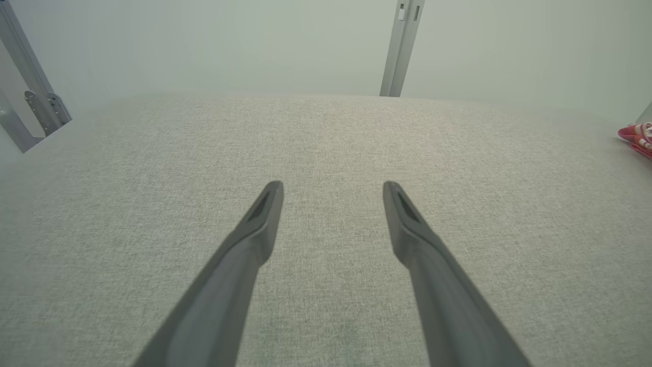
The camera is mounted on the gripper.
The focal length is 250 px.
Of the two, the spot at pixel [74, 133] and the spot at pixel [269, 317], the farther is the spot at pixel [74, 133].
The depth at the spot at pixel [177, 20] is 53 centimetres.
The distance from the camera to the spot at pixel [465, 239] is 20 centimetres.
The depth offset of the spot at pixel [204, 160] relative to the spot at pixel [370, 338] is 10 centimetres.
From the viewpoint of this photo, the spot at pixel [416, 127] is 33 centimetres away.
